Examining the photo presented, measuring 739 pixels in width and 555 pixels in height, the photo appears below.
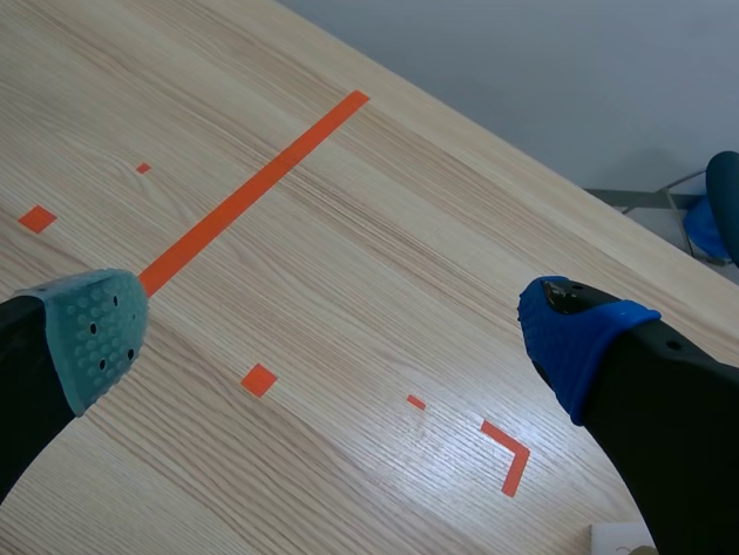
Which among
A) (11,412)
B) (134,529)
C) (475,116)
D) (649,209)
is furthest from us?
(649,209)

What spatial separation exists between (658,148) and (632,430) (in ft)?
5.197

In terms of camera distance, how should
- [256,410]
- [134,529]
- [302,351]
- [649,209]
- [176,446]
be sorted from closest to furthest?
1. [134,529]
2. [176,446]
3. [256,410]
4. [302,351]
5. [649,209]

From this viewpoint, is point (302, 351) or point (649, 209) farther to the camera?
point (649, 209)

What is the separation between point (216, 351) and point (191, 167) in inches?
6.98

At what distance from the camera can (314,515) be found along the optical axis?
30.1cm

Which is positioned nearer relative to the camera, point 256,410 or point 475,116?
point 256,410

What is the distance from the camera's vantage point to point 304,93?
0.495 m

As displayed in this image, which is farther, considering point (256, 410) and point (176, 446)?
point (256, 410)

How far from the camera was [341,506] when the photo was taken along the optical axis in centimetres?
30.8

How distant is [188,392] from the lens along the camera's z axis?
32.0 centimetres

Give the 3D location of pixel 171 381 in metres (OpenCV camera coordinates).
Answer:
(-0.138, 0.073, 0.321)

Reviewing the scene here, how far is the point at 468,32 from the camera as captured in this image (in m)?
0.980

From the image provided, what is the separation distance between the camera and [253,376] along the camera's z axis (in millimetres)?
336

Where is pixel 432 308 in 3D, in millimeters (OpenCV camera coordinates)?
(55, 27, 401)

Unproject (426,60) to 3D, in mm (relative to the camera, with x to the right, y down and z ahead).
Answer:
(129, -493, 1035)

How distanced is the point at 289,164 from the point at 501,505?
13.51 inches

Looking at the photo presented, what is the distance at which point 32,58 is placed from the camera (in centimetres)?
43.1

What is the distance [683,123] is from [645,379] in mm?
1531

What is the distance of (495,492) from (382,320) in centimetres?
15.5

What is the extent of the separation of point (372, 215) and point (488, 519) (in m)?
0.270

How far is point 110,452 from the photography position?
291 mm

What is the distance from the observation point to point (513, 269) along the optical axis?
0.444 m
